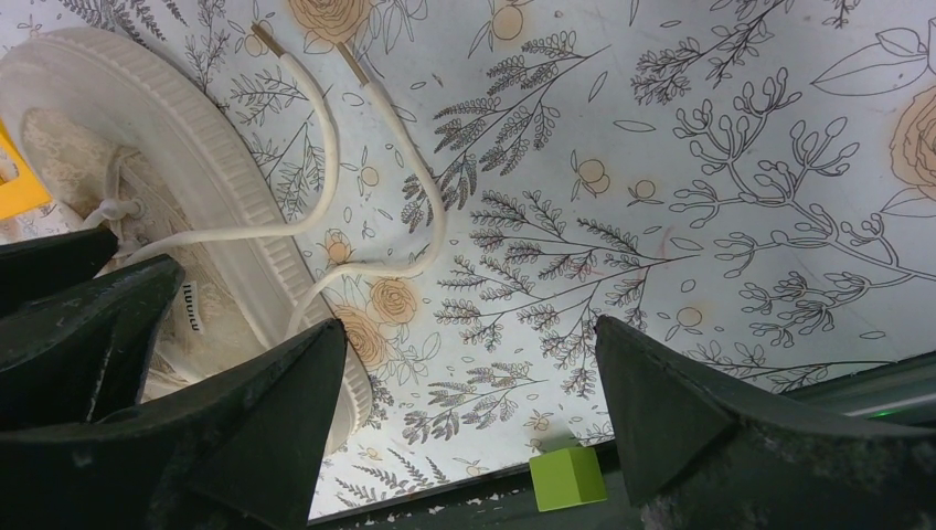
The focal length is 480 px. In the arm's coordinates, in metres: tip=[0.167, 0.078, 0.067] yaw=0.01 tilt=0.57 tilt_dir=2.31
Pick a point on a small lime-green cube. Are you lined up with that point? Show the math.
Small lime-green cube: pixel (563, 469)
Where the gripper would land: (531, 250)
Error right in the image: about 0.025 m
Error up in the image: about -0.105 m
Image right, in the arm's axes = (cos(yaw), sin(yaw)) = (cos(0.01), sin(0.01)) = (1.000, 0.010)
Image up, in the arm's axes = (-sin(yaw), cos(yaw)) = (-0.010, 1.000)
Move = error right * image right + error up * image up = 0.025 * (1.000, 0.010) + (-0.105) * (-0.010, 1.000) = (0.026, -0.105) m
Goal = tip + move = (0.167, 0.078) + (0.026, -0.105) = (0.193, -0.027) m
Distance to move = sqrt(0.026^2 + (-0.105)^2) = 0.108 m
Lined up (within 0.02 m)? 0.108 >= 0.02, so no
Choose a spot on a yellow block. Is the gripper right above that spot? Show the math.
Yellow block: pixel (24, 195)
Where the gripper would land: (531, 250)
Error right in the image: about -0.341 m
Error up in the image: about -0.009 m (measured in the arm's xy plane; from this camera angle, the point appears above the landing spot)
Image right, in the arm's axes = (cos(yaw), sin(yaw)) = (cos(0.01), sin(0.01)) = (1.000, 0.010)
Image up, in the arm's axes = (-sin(yaw), cos(yaw)) = (-0.010, 1.000)
Move = error right * image right + error up * image up = -0.341 * (1.000, 0.010) + (-0.009) * (-0.010, 1.000) = (-0.341, -0.012) m
Goal = tip + move = (0.167, 0.078) + (-0.341, -0.012) = (-0.174, 0.066) m
Distance to move = sqrt((-0.341)^2 + (-0.012)^2) = 0.341 m
Lined up (within 0.02 m)? 0.341 >= 0.02, so no
